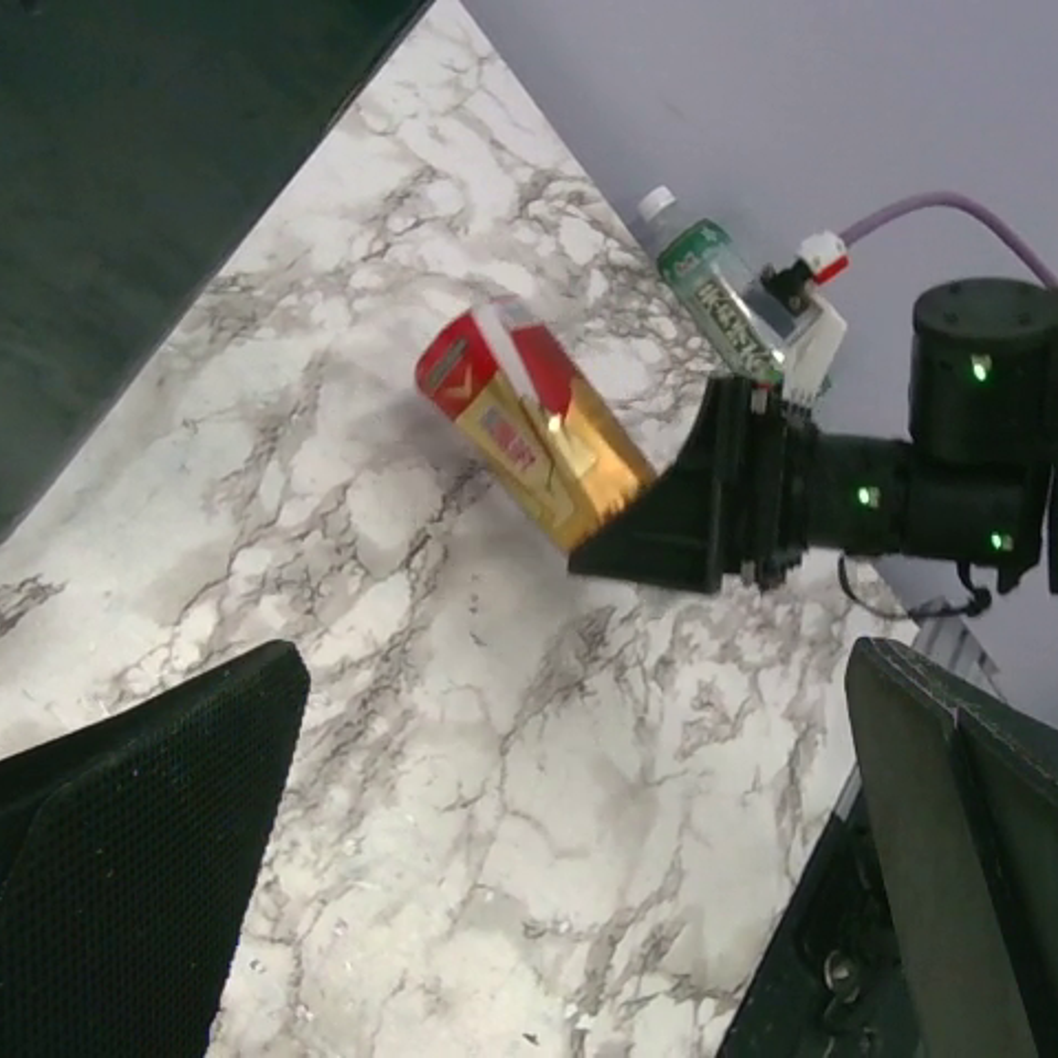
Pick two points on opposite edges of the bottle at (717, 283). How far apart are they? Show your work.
Physical size ≈ 6.1 cm
Edge pixels: (687, 307), (746, 261)
Size in the image = √((746 - 687)² + (307 - 261)²) = 75 px
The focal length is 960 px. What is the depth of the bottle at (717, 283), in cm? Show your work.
Distance from the camera = focal length · physical size / size in the image = 960 · 6.1 / 75 = 78.1 cm
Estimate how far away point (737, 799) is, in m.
0.593
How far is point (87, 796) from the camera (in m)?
0.088
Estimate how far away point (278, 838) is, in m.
0.400
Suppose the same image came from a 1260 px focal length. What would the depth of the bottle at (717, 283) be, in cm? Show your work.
Distance from the camera = focal length · physical size / size in the image = 1260 · 6.1 / 75 = 102.5 cm
